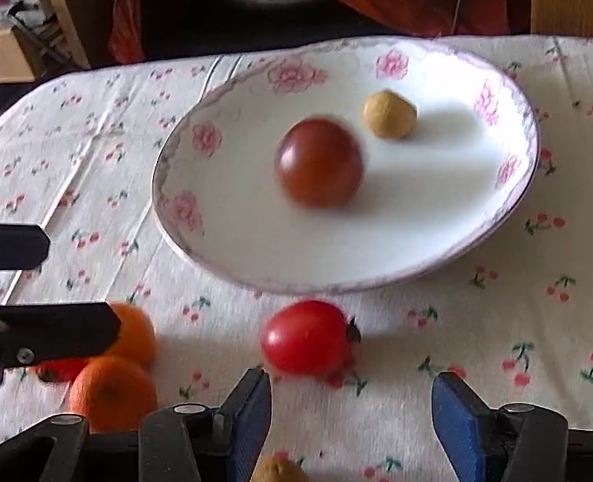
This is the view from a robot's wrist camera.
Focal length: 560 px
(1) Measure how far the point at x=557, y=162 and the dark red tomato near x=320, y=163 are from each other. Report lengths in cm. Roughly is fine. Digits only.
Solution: 12
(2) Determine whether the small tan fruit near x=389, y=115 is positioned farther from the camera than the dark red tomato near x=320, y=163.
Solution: yes
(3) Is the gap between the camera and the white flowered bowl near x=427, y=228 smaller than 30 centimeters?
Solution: yes
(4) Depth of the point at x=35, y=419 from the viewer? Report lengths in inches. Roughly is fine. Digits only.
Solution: 9
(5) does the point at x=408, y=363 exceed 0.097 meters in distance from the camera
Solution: yes
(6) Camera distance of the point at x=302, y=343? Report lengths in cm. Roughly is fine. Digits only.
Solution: 20
